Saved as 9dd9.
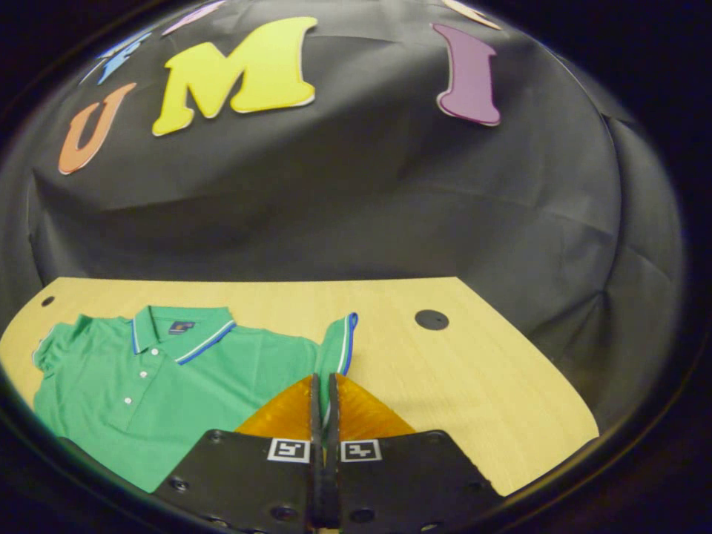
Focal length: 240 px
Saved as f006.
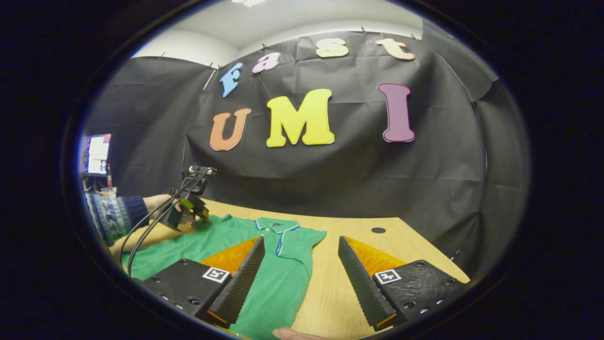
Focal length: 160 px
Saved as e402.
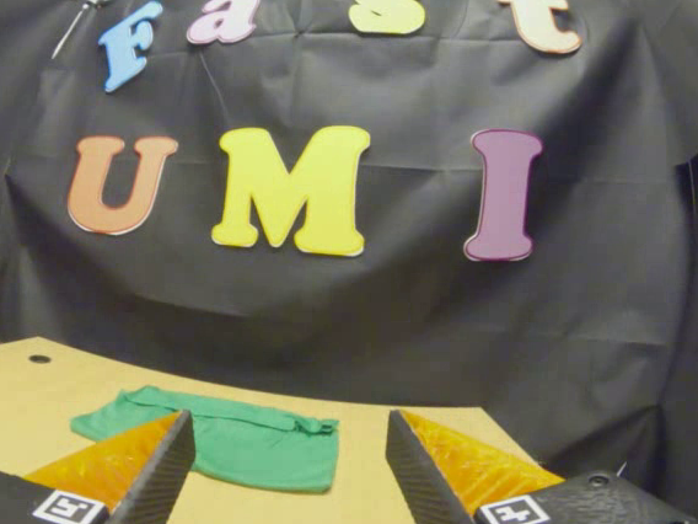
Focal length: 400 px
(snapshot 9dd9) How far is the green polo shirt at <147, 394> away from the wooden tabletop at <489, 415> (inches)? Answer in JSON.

{"value_in": 15}

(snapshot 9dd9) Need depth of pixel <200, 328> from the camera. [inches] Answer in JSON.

{"value_in": 10}

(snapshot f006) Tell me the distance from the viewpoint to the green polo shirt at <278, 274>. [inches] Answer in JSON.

{"value_in": 10}

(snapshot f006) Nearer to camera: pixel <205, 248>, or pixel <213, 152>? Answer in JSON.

{"value": "pixel <205, 248>"}

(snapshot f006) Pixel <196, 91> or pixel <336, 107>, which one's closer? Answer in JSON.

{"value": "pixel <336, 107>"}

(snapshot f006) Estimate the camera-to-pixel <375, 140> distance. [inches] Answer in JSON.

{"value_in": 22}

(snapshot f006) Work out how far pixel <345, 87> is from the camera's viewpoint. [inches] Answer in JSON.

{"value_in": 23}

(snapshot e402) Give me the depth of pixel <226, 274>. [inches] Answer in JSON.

{"value_in": 33}

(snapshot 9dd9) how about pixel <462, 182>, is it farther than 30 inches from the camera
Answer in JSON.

{"value": false}

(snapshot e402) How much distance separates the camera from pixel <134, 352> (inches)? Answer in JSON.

{"value_in": 34}

